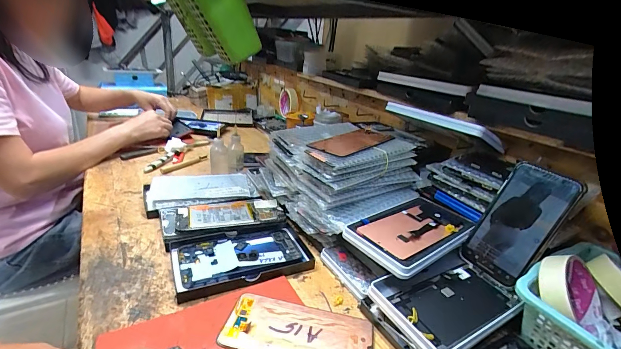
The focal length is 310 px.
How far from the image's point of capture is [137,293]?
1.143ft

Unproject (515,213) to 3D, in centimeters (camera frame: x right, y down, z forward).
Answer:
(24.7, 4.7, 37.0)

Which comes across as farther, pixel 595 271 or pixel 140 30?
pixel 140 30

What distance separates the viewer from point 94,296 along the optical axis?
1.105 feet

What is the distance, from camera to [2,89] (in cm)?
51.8

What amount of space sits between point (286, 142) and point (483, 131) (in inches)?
10.99

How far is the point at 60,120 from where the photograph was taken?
25.05 inches

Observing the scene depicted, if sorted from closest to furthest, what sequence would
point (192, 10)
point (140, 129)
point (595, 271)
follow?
point (595, 271), point (192, 10), point (140, 129)

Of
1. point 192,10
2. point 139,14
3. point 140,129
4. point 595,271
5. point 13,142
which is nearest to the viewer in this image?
point 595,271

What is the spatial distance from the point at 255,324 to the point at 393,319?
0.143 m

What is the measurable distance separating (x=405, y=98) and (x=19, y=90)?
68.2 centimetres

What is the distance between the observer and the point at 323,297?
37.2cm

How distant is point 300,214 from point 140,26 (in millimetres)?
1654

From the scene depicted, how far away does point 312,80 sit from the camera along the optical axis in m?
0.761

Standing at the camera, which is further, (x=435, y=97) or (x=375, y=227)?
(x=435, y=97)

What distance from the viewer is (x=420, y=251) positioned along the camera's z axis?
0.356 m

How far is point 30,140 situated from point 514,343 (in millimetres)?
816

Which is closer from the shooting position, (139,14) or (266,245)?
(266,245)

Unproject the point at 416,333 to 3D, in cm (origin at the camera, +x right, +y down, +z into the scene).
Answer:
(10.0, 15.0, 28.8)

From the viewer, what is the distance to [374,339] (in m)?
0.322

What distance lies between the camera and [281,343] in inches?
12.01

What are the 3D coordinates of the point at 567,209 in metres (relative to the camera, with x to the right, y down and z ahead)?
(0.284, 0.039, 0.338)

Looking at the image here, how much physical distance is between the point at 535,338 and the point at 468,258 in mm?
106
